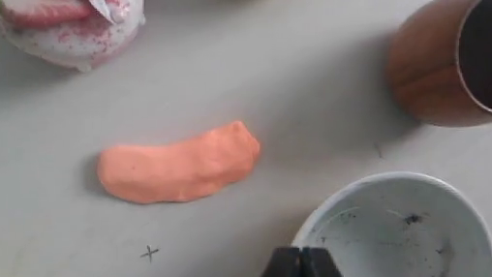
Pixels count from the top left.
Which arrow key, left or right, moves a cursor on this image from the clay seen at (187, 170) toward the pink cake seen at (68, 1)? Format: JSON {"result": "left"}
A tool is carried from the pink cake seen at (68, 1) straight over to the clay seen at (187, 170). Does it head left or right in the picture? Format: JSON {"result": "right"}
